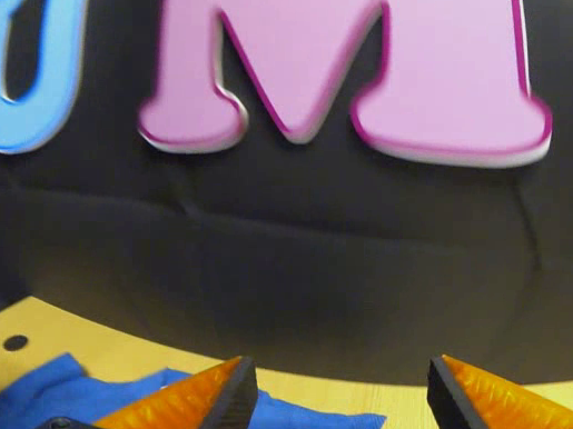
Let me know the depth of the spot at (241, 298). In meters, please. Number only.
0.394
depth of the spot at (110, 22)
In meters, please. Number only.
0.310
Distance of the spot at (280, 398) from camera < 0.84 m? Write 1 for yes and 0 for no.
1
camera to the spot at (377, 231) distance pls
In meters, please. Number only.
0.311
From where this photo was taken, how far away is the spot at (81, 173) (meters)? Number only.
0.393
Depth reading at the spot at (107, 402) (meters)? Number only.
0.343
